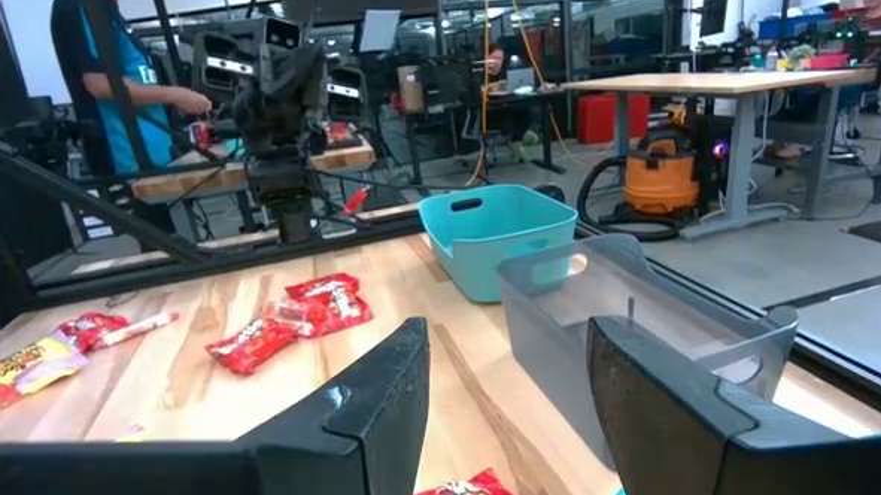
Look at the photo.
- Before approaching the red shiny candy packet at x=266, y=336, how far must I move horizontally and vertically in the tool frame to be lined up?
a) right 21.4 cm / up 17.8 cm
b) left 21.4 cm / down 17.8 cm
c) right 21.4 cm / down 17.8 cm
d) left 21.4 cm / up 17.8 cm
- b
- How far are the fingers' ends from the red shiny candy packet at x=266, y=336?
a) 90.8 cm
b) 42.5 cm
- b
